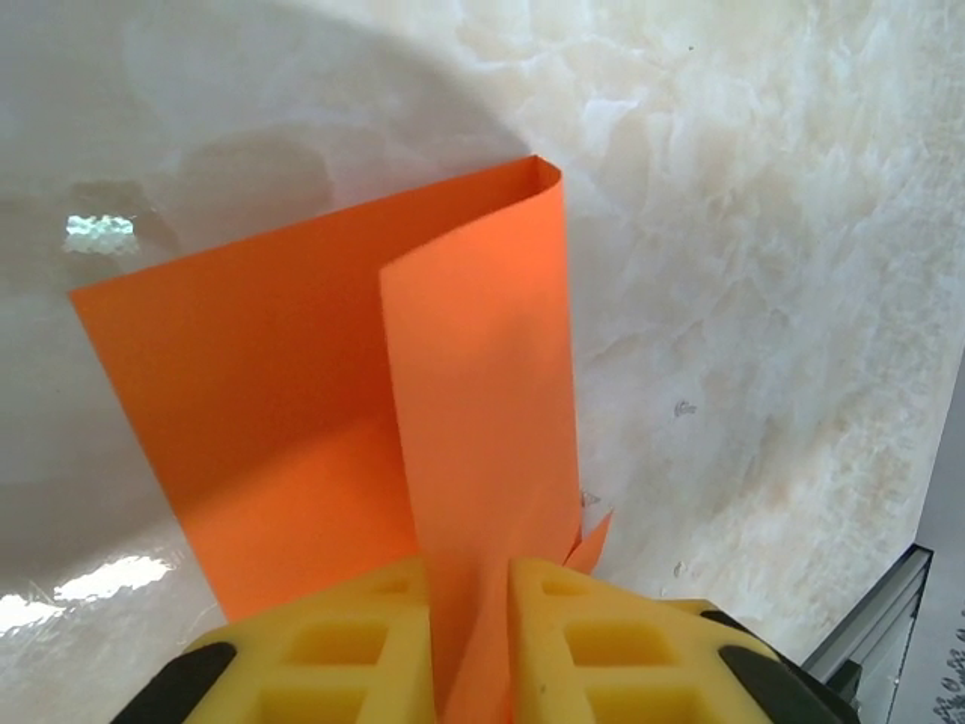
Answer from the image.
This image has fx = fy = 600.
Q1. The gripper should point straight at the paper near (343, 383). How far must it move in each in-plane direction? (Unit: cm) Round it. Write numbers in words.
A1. Three centimetres to the left, two centimetres up

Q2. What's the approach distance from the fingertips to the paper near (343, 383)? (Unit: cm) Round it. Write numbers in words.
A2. Three centimetres

